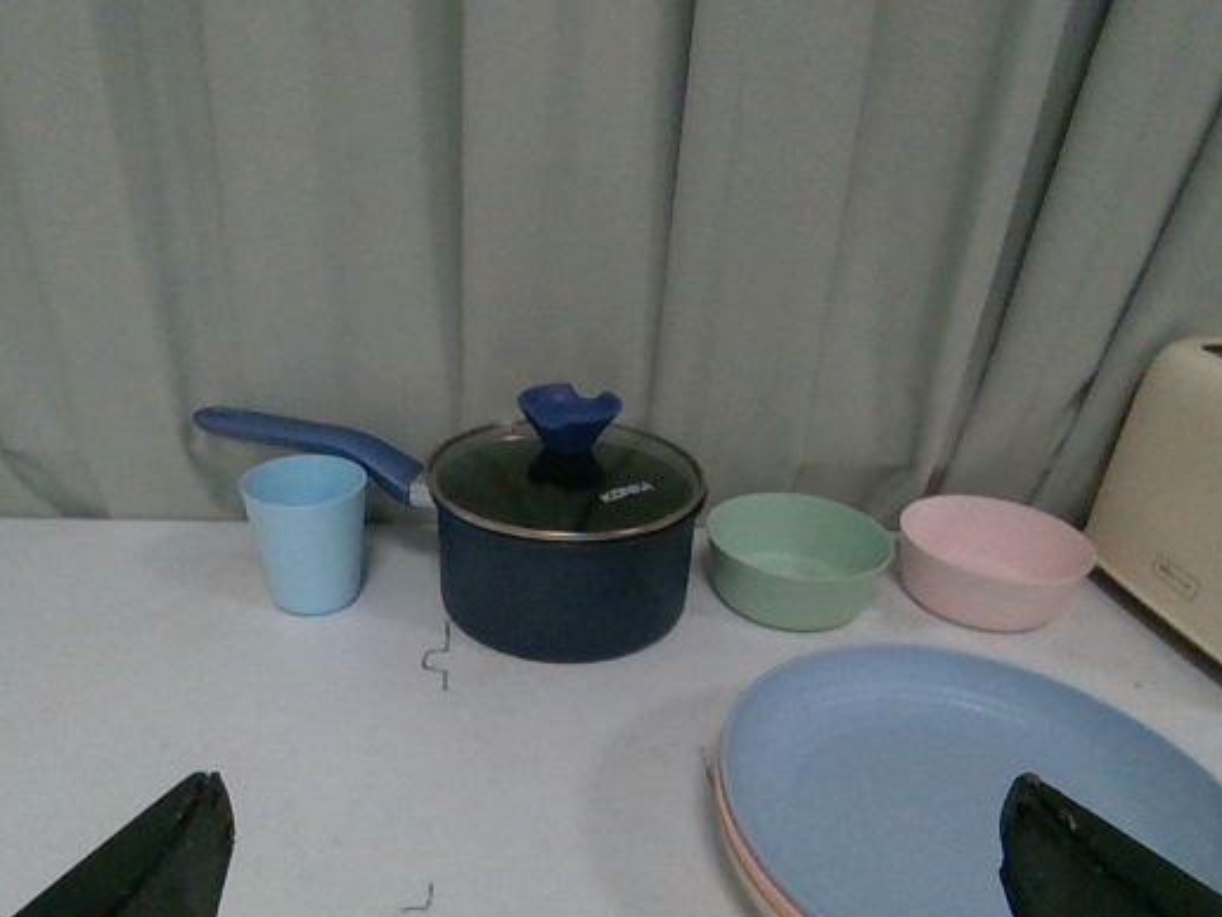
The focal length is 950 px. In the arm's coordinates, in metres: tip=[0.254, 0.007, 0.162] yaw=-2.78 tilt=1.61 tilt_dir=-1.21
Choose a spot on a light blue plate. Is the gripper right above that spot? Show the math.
Light blue plate: at (872, 759)
Spot straight below the gripper: below the image
Error right in the image ≈ 0.182 m
Error up in the image ≈ 0.296 m
Image right, in the arm's axes = (cos(yaw), sin(yaw)) = (cos(-2.78), sin(-2.78)) = (-0.935, -0.354)
Image up, in the arm's axes = (-sin(yaw), cos(yaw)) = (0.354, -0.935)
Move = error right × image right + error up × image up = 0.182 × (-0.935, -0.354) + 0.296 × (0.354, -0.935) = (-0.065, -0.341) m
New position = tip + move = (0.254, 0.007) + (-0.065, -0.341) = (0.189, -0.334) m
Distance to move = √((-0.065)² + (-0.341)²) = 0.347 m
Lined up (within 0.02 m)? 0.347 ≥ 0.02, so no
